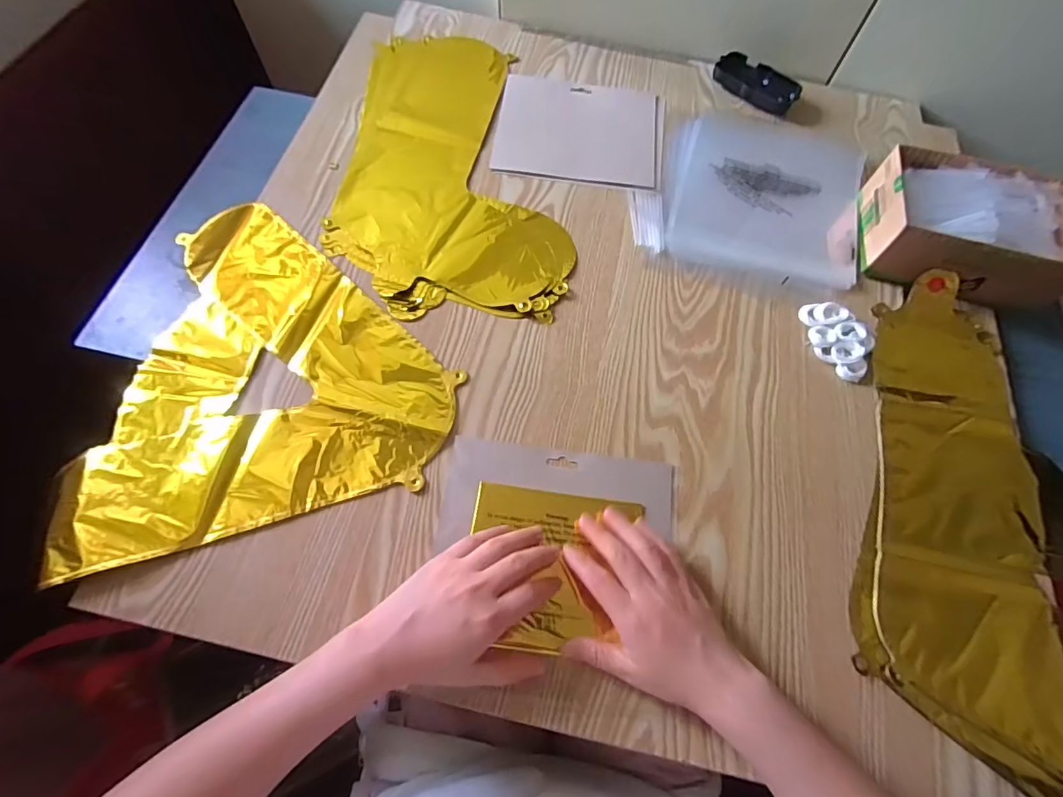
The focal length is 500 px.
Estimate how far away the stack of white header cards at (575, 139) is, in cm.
60.7
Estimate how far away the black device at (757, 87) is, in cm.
64.2
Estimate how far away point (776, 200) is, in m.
0.567
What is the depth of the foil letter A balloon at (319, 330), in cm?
46.1
